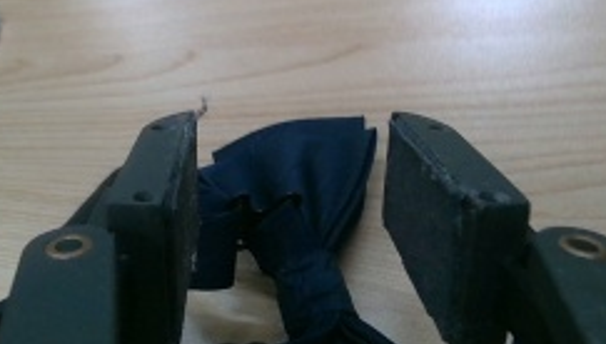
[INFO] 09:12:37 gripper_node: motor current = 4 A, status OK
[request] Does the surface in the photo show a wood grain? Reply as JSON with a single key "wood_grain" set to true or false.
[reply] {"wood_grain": true}
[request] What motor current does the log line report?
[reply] The log line reports a motor current of 4 A.
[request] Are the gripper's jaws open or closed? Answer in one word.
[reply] Open
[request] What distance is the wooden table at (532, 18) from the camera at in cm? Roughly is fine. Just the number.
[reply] 18
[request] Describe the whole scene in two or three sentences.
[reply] A dark navy fabric item, resembling a bow tie, lies on a light wood-grain surface. Two dark gripper jaws reach in from the left and right, with the fabric seen between them.
